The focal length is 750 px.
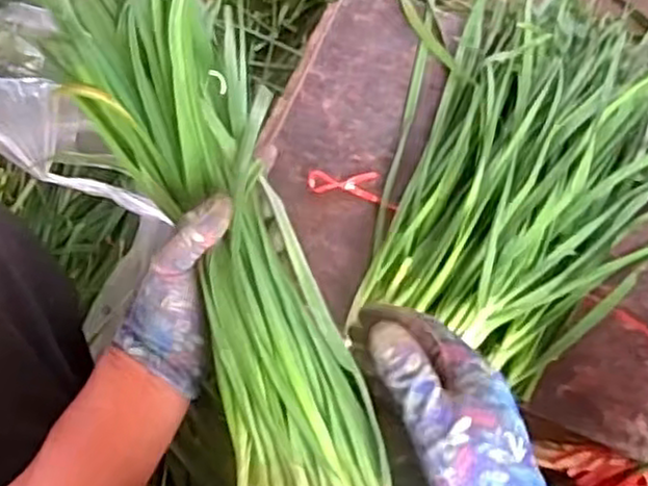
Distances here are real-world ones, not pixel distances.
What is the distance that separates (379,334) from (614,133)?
0.429 meters

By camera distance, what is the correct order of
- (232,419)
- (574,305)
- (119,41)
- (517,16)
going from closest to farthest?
(232,419), (119,41), (574,305), (517,16)

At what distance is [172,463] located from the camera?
0.796 metres

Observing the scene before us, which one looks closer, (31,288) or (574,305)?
(31,288)

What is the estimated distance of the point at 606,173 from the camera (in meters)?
0.737

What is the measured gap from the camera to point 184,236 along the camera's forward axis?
0.460 meters

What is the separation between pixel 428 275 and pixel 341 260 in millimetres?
83

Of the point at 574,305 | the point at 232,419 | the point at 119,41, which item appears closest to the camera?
the point at 232,419

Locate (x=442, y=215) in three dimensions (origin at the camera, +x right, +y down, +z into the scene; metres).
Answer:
(0.103, -0.024, 0.685)

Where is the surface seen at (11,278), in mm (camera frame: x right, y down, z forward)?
(-204, 23, 471)

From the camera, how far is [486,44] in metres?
0.774

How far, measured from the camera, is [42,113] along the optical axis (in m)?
0.715

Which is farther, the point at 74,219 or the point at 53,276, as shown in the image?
the point at 74,219

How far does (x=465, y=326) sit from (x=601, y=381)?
148 millimetres

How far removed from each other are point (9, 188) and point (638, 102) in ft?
2.125

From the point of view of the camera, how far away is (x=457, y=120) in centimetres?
72.2

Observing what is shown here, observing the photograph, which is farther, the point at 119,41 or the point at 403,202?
the point at 403,202

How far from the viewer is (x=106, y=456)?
44.9cm

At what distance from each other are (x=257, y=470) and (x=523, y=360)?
28.7 cm

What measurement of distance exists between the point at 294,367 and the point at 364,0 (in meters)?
0.467

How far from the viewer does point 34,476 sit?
0.435 metres

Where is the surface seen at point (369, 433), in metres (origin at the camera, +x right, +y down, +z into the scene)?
(0.027, 0.116, 0.471)

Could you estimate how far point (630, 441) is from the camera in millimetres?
680
